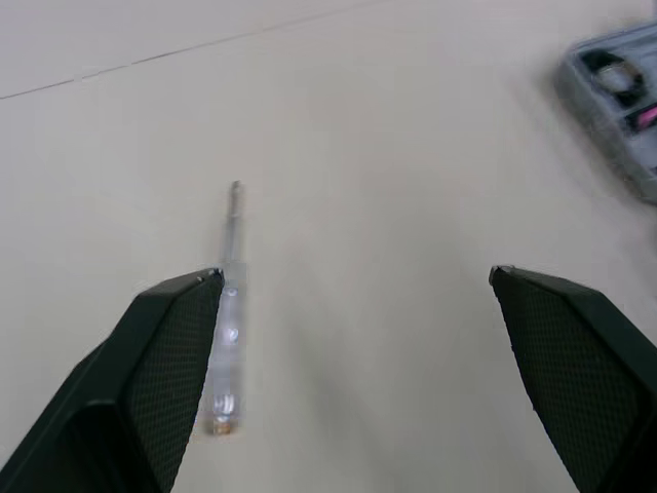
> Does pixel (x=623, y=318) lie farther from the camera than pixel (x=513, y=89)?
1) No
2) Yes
1)
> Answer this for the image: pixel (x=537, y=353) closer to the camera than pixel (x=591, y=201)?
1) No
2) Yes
2)
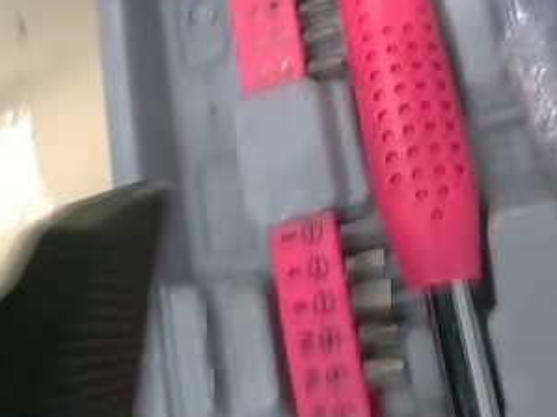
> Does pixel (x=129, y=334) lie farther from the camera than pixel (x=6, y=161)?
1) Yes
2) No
2)
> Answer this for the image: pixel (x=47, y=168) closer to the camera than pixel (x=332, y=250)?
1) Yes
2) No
2)
